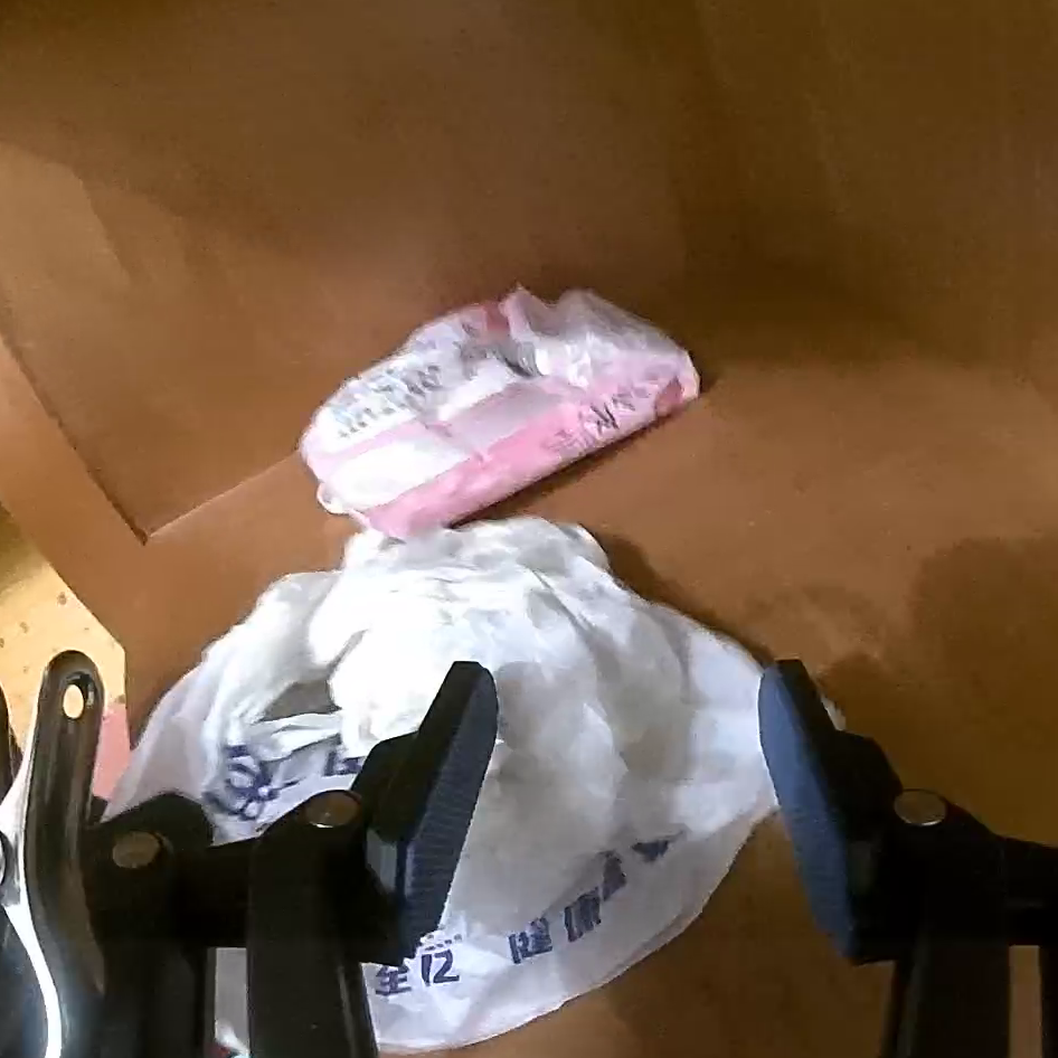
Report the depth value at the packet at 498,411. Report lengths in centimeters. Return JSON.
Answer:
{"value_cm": 27.6}
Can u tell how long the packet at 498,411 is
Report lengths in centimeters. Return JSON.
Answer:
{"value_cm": 15.9}
